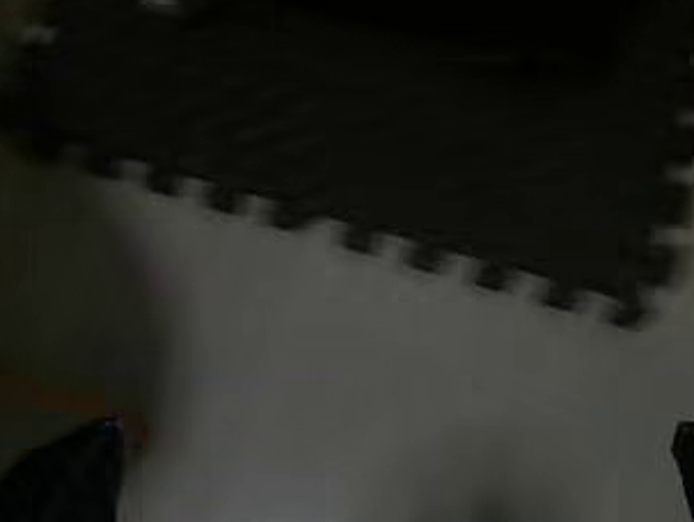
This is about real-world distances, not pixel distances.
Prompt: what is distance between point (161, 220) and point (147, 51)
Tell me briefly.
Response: Just about 0.172 m.

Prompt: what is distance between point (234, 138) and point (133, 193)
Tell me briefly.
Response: Just about 0.107 m.

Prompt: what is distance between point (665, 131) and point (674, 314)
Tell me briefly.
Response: Just about 0.164 m.

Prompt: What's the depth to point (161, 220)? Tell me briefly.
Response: 0.848 m.

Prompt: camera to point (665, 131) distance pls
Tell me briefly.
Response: About 0.829 m from the camera.

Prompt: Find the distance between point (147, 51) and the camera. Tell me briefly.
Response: 0.899 m from the camera.

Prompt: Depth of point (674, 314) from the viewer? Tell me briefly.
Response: Its depth is about 0.789 m.

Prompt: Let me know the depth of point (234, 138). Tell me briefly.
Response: I'd estimate 0.857 m.

